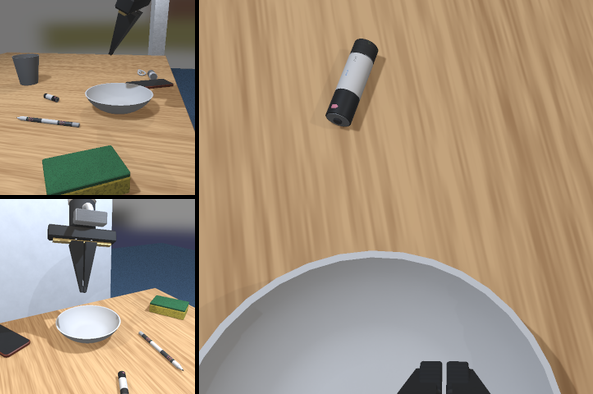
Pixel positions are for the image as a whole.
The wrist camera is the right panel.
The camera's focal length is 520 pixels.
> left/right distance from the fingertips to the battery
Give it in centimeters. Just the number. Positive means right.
-5.1
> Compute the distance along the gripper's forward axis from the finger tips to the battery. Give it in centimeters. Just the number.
16.4
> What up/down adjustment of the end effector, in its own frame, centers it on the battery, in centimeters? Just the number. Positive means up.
8.2
